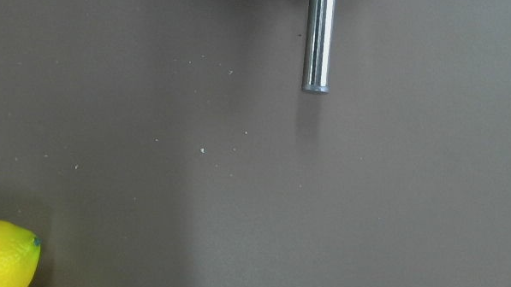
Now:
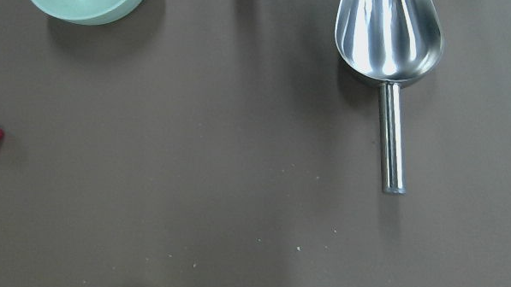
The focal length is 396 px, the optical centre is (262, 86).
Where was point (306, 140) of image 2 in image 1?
[221, 27]
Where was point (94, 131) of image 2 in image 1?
out of view
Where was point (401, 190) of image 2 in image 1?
[323, 88]
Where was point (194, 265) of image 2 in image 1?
[76, 166]
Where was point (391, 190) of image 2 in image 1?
[312, 88]
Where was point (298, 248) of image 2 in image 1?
[202, 150]
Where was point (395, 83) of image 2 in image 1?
out of view
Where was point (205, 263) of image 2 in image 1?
[90, 164]
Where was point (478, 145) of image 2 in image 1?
[414, 46]
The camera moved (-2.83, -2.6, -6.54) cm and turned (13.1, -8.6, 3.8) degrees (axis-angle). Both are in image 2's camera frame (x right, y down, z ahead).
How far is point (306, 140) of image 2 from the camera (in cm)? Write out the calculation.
Match in image 1: (221, 27)
Lens distortion: small
Without the rotation = (221, 27) rotated by (-13.1, 8.6, -3.8) degrees = (280, 119)
Shift in x = 280 - 306 = -26 px
Pixels from centre = 280 - 262 = 18 px
Depth = (focal length * move right - pixels from centre * move ahead) / shift = (396 * (-2.83) - 18 * (-6.54)) / (-26) = (-1120.68 - (-117.72)) / (-26) = -1002.96 / (-26) = 38.6 cm
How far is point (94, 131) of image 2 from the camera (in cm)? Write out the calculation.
Match in image 1: out of view, so can't triangulate
Depth by eye ~ 40.7 cm
